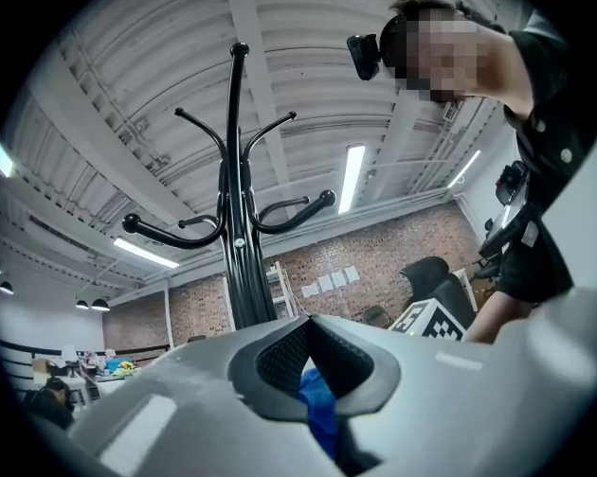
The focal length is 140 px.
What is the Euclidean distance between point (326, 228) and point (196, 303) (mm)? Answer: 3400 mm
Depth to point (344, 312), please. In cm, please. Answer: 237 cm
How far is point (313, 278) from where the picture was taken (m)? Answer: 2.69 m
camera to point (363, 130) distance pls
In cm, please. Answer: 158 cm
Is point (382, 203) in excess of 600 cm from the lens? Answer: no
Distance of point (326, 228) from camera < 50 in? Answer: no
